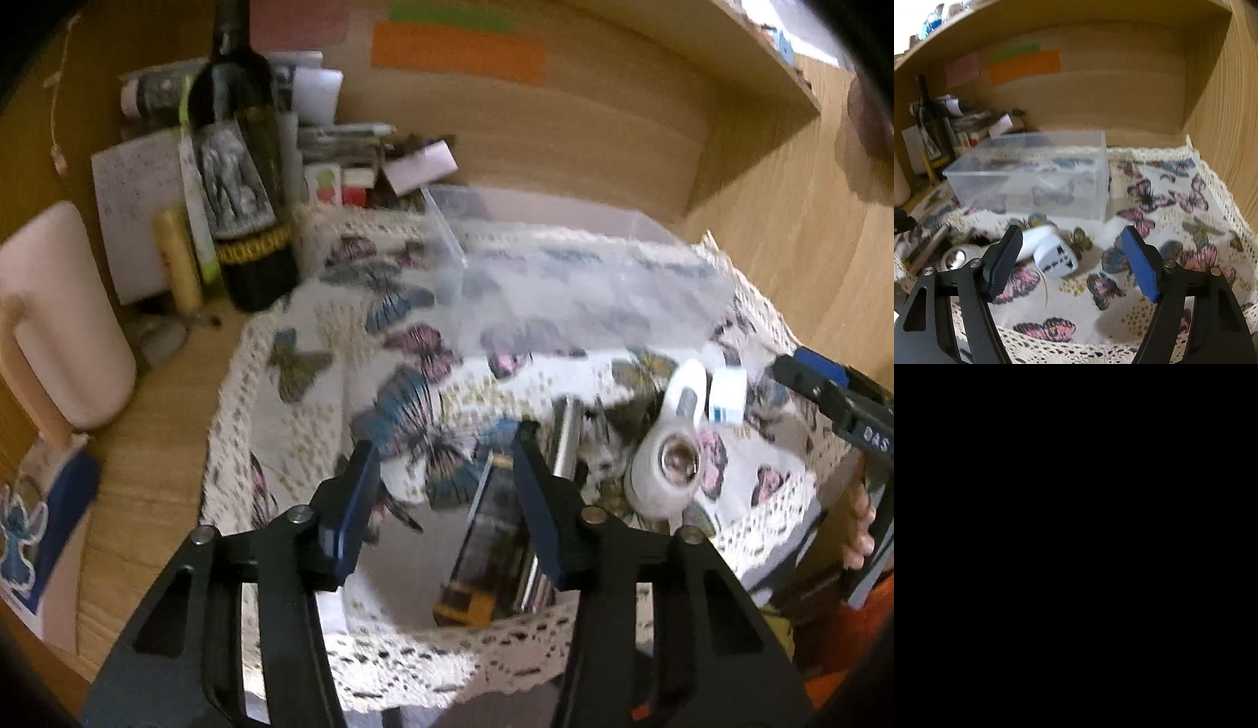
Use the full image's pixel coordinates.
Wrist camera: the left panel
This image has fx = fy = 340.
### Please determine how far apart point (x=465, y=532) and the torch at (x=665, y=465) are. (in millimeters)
102 mm

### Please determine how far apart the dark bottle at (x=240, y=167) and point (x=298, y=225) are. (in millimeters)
98 mm

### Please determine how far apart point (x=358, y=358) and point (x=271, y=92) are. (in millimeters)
210 mm

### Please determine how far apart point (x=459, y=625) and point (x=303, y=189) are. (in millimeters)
332 mm

